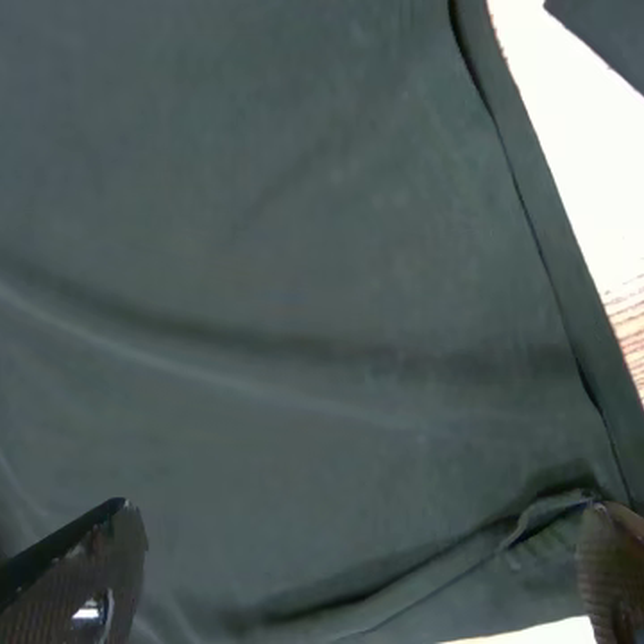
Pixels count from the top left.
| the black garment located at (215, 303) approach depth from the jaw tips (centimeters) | 18.6 |
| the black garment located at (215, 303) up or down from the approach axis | down |
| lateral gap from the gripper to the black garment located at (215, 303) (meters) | left by 0.071 |
